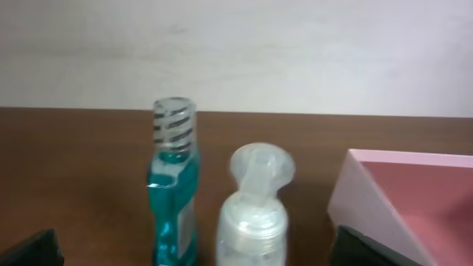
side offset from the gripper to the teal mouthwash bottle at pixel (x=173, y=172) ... 0.7 inches to the left
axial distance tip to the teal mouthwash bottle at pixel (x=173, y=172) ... 3.9 inches
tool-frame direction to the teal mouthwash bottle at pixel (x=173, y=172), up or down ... down
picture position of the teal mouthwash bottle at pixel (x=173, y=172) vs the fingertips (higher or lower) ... higher
